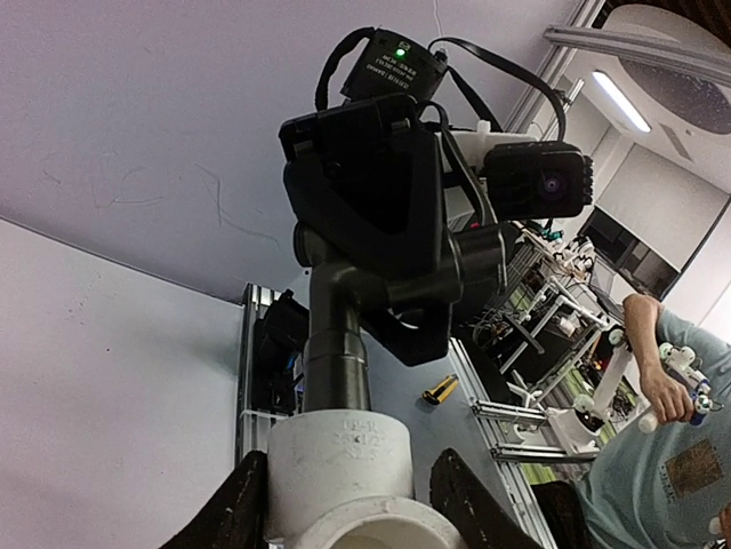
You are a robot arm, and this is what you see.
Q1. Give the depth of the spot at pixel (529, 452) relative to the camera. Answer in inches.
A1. From the lens, the spot at pixel (529, 452) is about 29 inches away.

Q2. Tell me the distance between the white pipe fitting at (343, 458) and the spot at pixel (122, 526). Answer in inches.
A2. The Euclidean distance from the white pipe fitting at (343, 458) to the spot at pixel (122, 526) measures 17 inches.

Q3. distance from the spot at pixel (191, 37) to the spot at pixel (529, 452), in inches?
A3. The Euclidean distance from the spot at pixel (191, 37) to the spot at pixel (529, 452) measures 40 inches.

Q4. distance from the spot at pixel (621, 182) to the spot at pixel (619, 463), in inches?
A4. The straight-line distance between the spot at pixel (621, 182) and the spot at pixel (619, 463) is 203 inches.

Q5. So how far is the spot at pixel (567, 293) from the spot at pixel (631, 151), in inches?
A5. Measured point to point, the spot at pixel (567, 293) and the spot at pixel (631, 151) are 166 inches apart.

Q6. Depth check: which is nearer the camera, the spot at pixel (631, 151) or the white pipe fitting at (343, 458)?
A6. In this photo, of the spot at pixel (631, 151) and the white pipe fitting at (343, 458), the one closer to the camera is the white pipe fitting at (343, 458).

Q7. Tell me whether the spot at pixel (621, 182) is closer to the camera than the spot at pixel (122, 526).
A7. Nope

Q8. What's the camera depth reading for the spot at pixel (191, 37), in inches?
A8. The z-distance from the camera to the spot at pixel (191, 37) is 19 inches.

